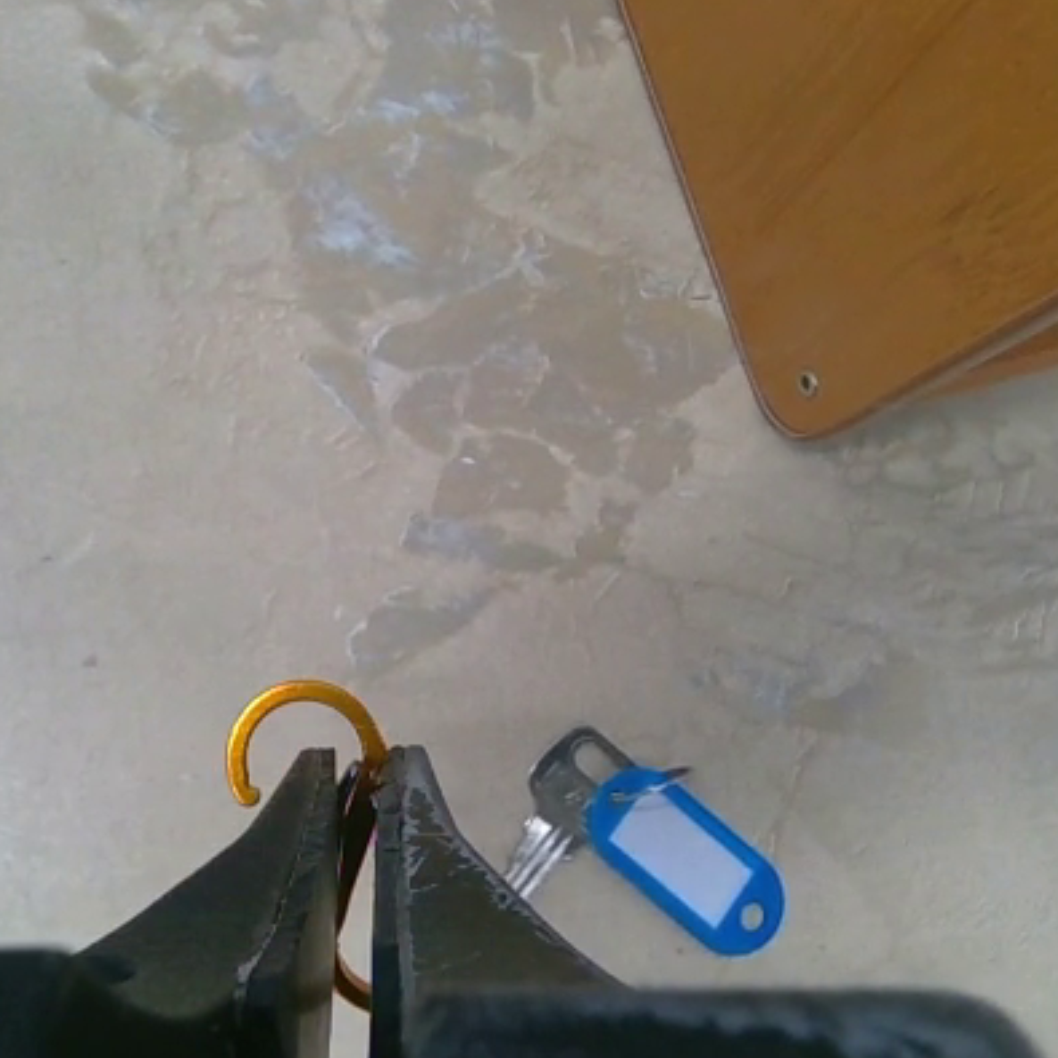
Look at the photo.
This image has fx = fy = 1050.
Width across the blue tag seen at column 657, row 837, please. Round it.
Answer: Roughly 2 cm.
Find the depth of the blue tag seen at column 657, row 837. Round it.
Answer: About 22 cm from the camera.
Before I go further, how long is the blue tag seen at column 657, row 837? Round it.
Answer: Around 5 cm long.
